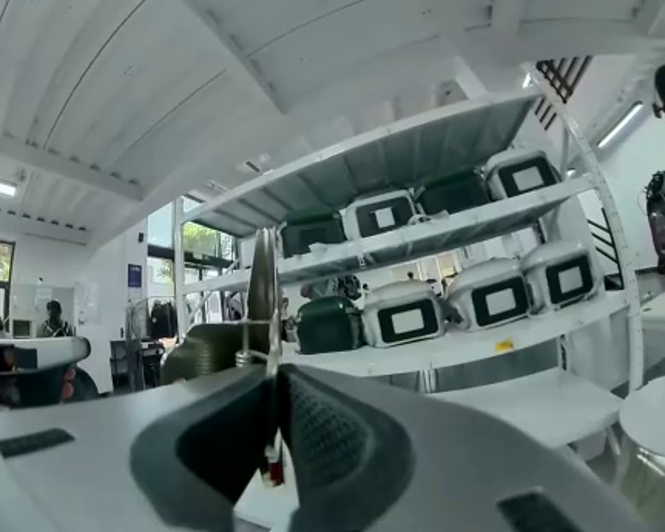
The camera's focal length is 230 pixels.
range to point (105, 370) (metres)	2.25
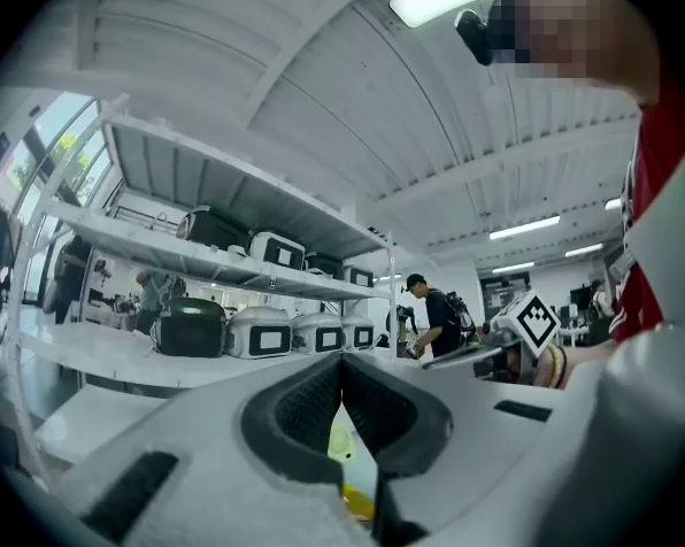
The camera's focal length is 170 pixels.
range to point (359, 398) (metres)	0.09
